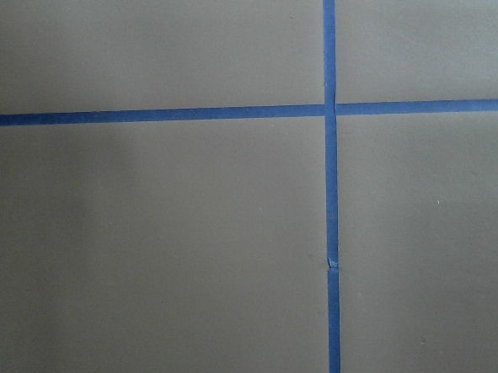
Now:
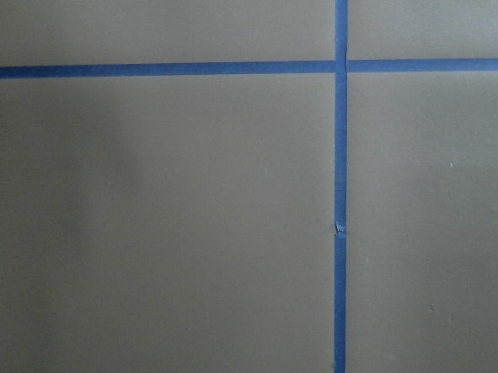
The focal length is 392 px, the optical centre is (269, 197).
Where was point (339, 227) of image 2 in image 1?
[331, 263]
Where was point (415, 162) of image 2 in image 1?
[404, 200]
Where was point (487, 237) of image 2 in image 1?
[475, 271]
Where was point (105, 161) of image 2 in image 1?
[108, 201]
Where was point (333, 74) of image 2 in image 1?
[323, 117]
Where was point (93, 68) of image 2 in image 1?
[95, 115]
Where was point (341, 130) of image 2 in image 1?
[332, 170]
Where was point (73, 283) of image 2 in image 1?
[77, 318]
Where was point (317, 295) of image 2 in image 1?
[311, 329]
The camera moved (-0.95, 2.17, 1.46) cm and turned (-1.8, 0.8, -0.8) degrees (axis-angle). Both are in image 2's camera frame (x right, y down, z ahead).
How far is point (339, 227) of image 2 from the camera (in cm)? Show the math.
Match in image 1: (331, 263)
Lens distortion: small
Without the rotation = (331, 263) rotated by (1.8, -0.8, 0.8) degrees = (324, 251)
Shift in y = 251 - 227 = 24 px
Pixels from centre = 251 - 197 = 54 px
Depth = (focal length * move down - pixels from centre * move ahead) / shift = (392 * 2.17 - 54 * 1.46) / 24 = (850.64 - 78.84) / 24 = 771.8 / 24 = 32.2 cm
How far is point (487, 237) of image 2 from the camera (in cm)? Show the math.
Match in image 1: (475, 271)
Lens distortion: small
Without the rotation = (475, 271) rotated by (1.8, -0.8, 0.8) degrees = (466, 261)
Shift in y = 261 - 237 = 24 px
Pixels from centre = 261 - 197 = 64 px
Depth = (focal length * move down - pixels from centre * move ahead) / shift = (392 * 2.17 - 64 * 1.46) / 24 = (850.64 - 93.44) / 24 = 757.2 / 24 = 31.6 cm
